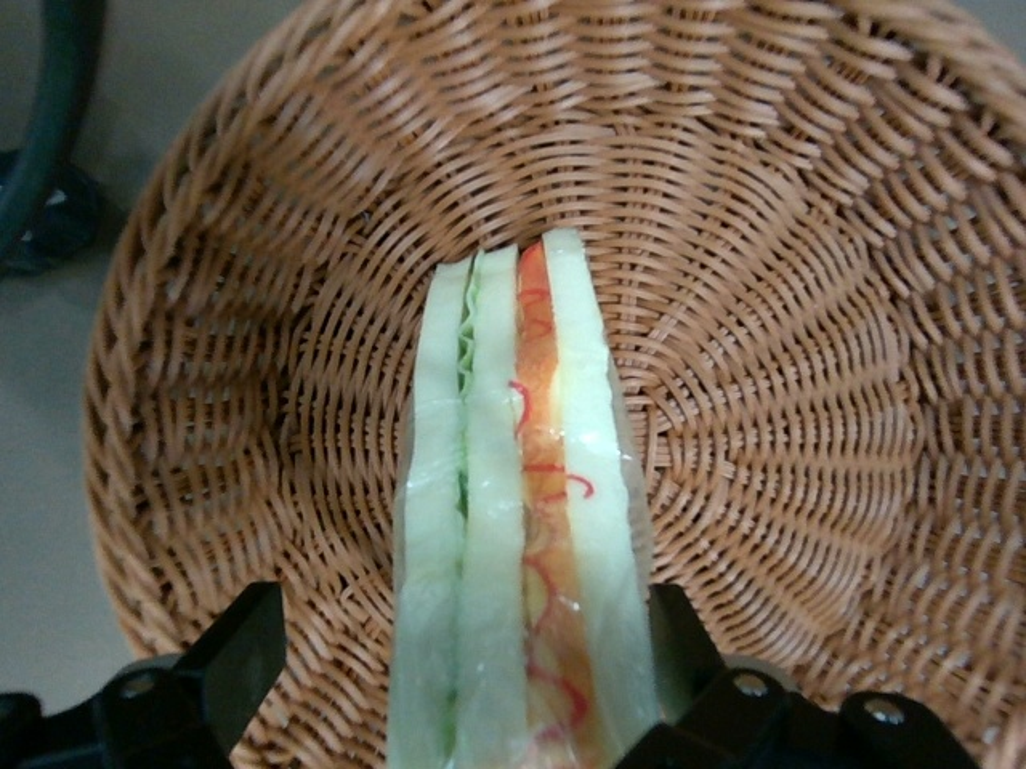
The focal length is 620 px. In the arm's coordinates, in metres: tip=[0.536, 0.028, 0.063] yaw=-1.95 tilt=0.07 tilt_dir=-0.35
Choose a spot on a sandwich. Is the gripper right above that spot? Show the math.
Sandwich: pixel (521, 531)
Where the gripper would land: (471, 591)
Error right in the picture ~ 0.014 m
Error up in the picture ~ 0.027 m
Picture right, in the arm's axes = (cos(yaw), sin(yaw)) = (cos(-1.95), sin(-1.95)) = (-0.370, -0.929)
Picture up, in the arm's axes = (-sin(yaw), cos(yaw)) = (0.929, -0.370)
Move = error right * picture right + error up * picture up = 0.014 * (-0.370, -0.929) + 0.027 * (0.929, -0.370) = (0.020, -0.023) m
New position = tip + move = (0.536, 0.028) + (0.020, -0.023) = (0.556, 0.005) m
Distance to move = sqrt(0.020**2 + (-0.023)**2) = 0.030 m
Lined up (within 0.02 m)? 0.030 >= 0.02, so no
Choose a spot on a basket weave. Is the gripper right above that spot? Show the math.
Basket weave: pixel (770, 369)
Where the gripper would land: (471, 591)
Error right in the picture ~ 0.096 m
Error up in the picture ~ 0.056 m
Picture right, in the arm's axes = (cos(yaw), sin(yaw)) = (cos(-1.95), sin(-1.95)) = (-0.370, -0.929)
Picture up, in the arm's axes = (-sin(yaw), cos(yaw)) = (0.929, -0.370)
Move = error right * picture right + error up * picture up = 0.096 * (-0.370, -0.929) + 0.056 * (0.929, -0.370) = (0.017, -0.110) m
New position = tip + move = (0.536, 0.028) + (0.017, -0.110) = (0.553, -0.082) m
Distance to move = sqrt(0.017**2 + (-0.110)**2) = 0.111 m
Lined up (within 0.02 m)? 0.111 >= 0.02, so no
